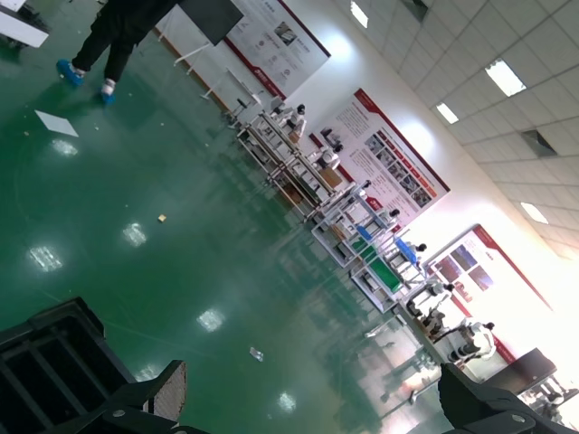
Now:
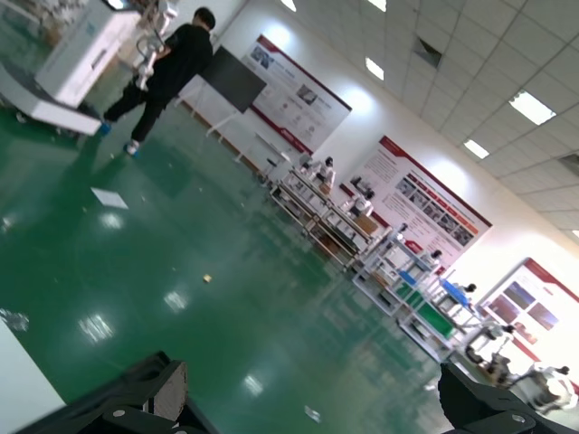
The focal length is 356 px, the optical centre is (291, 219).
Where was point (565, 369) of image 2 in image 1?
[491, 325]
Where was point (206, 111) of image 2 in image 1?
[175, 37]
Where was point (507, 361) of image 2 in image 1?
[442, 315]
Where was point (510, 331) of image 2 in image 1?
[450, 289]
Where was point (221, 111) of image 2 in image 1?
[191, 40]
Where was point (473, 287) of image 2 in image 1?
[424, 246]
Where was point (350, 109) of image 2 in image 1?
[329, 56]
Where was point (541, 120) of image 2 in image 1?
[511, 92]
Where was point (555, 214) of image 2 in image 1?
[508, 186]
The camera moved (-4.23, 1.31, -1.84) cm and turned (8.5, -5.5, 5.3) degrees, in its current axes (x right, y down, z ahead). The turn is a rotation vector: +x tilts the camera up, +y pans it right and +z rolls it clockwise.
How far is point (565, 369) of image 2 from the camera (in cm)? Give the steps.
In image 1: (491, 325)
Lens distortion: small
Without the rotation = (491, 325) rotated by (-8.5, 5.5, -5.3) degrees = (565, 371)
Shift in y = 371 - 369 = 2 px, too small to triangulate
Estimated depth ≈ 608.4 cm
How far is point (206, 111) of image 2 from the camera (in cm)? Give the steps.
In image 1: (175, 37)
Lens distortion: small
Without the rotation = (175, 37) rotated by (-8.5, 5.5, -5.3) degrees = (205, 112)
Shift in x = 205 - 206 = -1 px, too small to triangulate
Estimated depth ≈ 743.5 cm
